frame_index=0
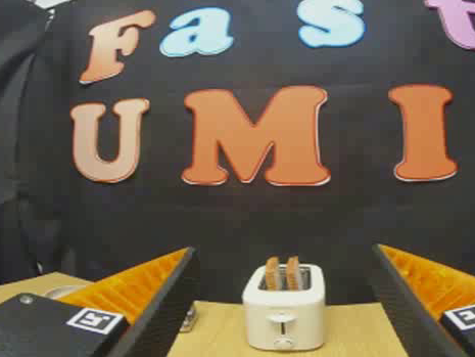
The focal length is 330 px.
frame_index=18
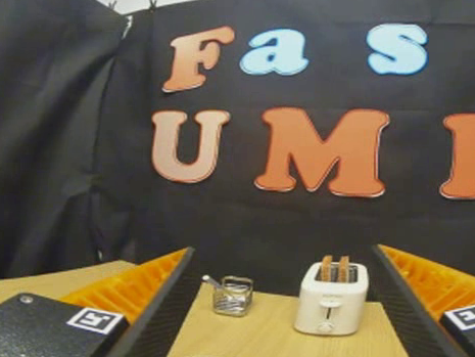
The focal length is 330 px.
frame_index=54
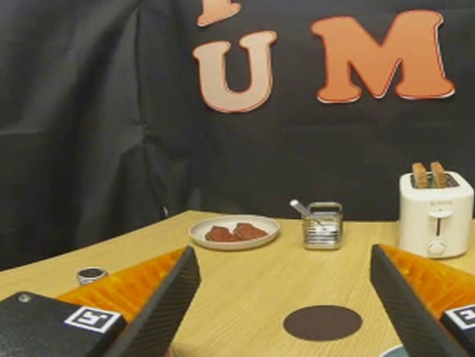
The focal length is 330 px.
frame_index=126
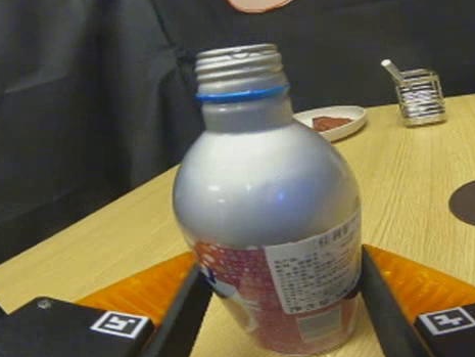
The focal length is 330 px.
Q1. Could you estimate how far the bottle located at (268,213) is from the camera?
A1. Approximately 9.8 cm

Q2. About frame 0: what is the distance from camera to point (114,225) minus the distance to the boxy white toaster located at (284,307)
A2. Approximately 56.8 cm

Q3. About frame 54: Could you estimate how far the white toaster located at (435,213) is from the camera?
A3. Approximately 48.9 cm

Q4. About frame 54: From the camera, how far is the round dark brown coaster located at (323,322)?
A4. Approximately 40.7 cm

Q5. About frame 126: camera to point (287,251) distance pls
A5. Approximately 10.3 cm

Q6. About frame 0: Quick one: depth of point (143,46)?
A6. Approximately 102.9 cm

